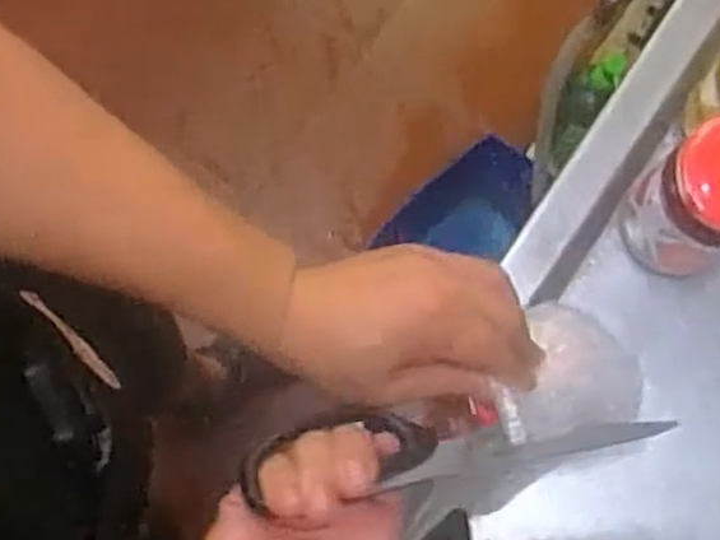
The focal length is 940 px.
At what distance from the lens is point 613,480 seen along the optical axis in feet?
1.98

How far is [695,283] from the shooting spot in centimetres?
62.2

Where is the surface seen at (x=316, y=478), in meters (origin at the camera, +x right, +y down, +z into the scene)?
(-0.019, 0.093, 0.419)

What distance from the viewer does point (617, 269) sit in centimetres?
62.0

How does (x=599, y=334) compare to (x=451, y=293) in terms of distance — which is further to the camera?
(x=599, y=334)

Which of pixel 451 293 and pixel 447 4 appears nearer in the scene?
pixel 451 293

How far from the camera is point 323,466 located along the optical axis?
0.43 meters

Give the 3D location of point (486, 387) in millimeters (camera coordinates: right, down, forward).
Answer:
(63, 59, 473)

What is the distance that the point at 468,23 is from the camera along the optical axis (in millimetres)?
1553

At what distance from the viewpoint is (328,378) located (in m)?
0.46

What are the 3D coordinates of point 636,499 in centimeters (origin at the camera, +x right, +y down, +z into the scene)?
(17.6, 14.6, 59.8)

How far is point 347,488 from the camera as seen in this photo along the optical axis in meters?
0.42

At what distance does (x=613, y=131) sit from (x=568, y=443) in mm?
227

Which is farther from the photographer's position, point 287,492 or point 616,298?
point 616,298

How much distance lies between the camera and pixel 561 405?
499 mm

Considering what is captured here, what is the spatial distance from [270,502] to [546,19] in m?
1.28

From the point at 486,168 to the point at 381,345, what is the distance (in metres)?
0.79

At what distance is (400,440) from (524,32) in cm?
120.4

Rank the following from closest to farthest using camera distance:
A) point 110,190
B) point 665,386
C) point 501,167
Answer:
point 110,190
point 665,386
point 501,167

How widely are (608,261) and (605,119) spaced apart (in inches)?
3.74

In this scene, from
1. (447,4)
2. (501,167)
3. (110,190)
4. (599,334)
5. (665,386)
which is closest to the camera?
(110,190)

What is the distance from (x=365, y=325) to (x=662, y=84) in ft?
1.03

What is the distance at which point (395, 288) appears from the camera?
1.493 ft
